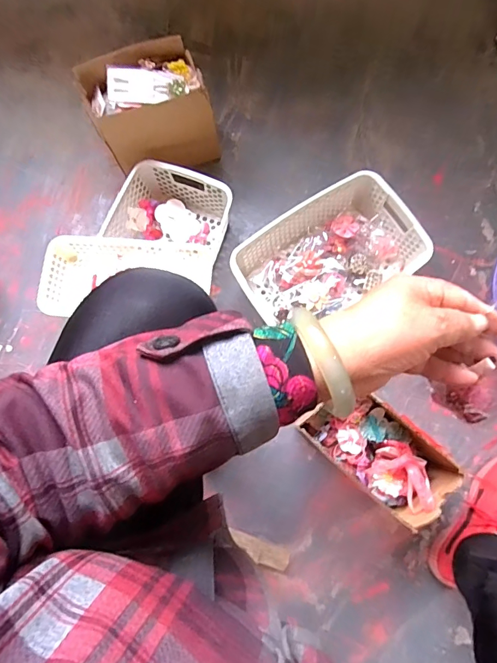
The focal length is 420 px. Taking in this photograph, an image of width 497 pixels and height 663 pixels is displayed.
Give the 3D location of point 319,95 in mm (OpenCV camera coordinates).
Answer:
(144, -482, 862)

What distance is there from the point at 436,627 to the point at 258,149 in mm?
896

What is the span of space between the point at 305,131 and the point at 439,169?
0.27m

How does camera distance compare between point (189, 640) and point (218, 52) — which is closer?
point (189, 640)

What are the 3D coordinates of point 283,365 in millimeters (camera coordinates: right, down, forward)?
(20, 19, 244)

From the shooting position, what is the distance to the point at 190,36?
0.91m

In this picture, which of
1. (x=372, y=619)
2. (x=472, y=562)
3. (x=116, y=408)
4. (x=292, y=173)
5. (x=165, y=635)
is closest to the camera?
(x=165, y=635)

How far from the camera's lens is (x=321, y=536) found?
2.327 feet

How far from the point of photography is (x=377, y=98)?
2.816 ft

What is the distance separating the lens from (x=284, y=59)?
87.3 cm

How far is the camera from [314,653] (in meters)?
0.30

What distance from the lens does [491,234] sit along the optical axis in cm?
80.3

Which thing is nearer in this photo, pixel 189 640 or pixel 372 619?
pixel 189 640

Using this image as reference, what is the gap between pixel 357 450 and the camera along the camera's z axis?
2.048 ft

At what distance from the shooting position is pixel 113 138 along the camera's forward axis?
72.0 centimetres

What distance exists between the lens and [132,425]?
0.24 metres

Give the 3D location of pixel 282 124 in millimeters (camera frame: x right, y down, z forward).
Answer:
(68, -417, 851)

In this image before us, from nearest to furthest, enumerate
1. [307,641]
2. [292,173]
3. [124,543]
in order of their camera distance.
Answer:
1. [307,641]
2. [124,543]
3. [292,173]

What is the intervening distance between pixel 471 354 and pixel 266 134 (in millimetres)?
698

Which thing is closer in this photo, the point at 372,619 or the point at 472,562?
the point at 472,562

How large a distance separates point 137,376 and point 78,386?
0.04 metres

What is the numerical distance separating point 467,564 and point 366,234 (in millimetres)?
534

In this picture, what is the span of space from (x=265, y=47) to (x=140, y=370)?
88.7cm
